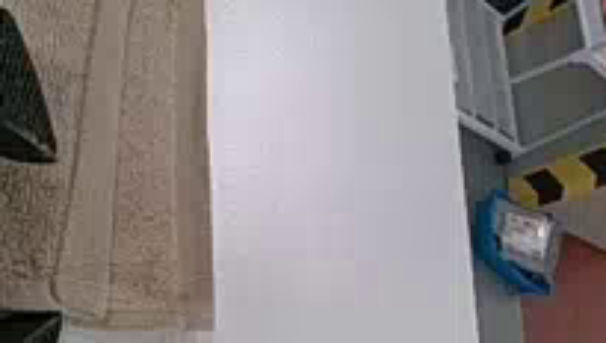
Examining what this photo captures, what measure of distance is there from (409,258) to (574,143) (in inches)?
73.64

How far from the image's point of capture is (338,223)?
11.63 inches

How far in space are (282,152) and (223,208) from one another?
0.05 m

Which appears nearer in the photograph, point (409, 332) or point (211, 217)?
point (211, 217)

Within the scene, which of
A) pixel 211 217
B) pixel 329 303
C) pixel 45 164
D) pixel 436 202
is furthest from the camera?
pixel 436 202

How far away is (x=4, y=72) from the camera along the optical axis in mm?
161

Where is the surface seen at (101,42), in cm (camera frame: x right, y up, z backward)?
(-7.3, 4.6, -23.6)

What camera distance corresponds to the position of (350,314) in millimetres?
281

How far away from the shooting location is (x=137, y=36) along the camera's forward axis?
0.25 m

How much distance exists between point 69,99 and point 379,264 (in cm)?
16.1

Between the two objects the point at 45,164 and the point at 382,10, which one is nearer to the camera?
the point at 45,164

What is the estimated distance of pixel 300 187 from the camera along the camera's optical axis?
288 mm

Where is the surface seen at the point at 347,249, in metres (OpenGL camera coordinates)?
(0.020, -0.036, -0.293)

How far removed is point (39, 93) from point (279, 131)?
0.13m

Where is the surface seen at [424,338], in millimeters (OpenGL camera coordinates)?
(59, -82, -309)

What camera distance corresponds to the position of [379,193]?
0.32m

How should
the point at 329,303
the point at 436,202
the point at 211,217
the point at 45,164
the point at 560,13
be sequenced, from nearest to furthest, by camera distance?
the point at 45,164
the point at 211,217
the point at 329,303
the point at 436,202
the point at 560,13

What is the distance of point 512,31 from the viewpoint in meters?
2.33

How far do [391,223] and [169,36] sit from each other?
14.0 centimetres

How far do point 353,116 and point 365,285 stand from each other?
0.288 ft

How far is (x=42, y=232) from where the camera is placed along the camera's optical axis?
0.20 meters

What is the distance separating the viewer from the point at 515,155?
215.3 cm

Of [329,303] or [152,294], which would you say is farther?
[329,303]
